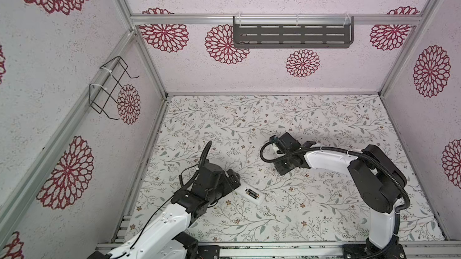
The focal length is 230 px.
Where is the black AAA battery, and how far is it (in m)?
(252, 193), 0.877 m
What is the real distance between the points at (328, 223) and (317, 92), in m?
0.681
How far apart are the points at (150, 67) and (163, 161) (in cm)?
46.4
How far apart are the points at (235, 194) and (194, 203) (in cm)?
30.8
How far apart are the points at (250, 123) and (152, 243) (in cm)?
69.4
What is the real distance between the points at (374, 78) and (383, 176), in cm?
83.4
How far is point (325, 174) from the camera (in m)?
0.945
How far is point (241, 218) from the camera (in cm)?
83.6
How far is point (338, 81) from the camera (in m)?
1.236
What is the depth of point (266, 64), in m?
1.145
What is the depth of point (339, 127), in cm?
110.2
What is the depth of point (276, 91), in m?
1.275
